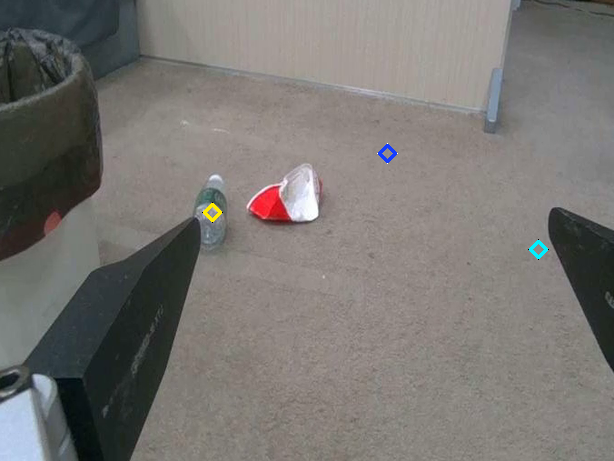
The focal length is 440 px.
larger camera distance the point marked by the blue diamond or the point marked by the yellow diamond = point marked by the blue diamond
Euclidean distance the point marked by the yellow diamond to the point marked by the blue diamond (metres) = 0.524
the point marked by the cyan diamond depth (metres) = 0.846
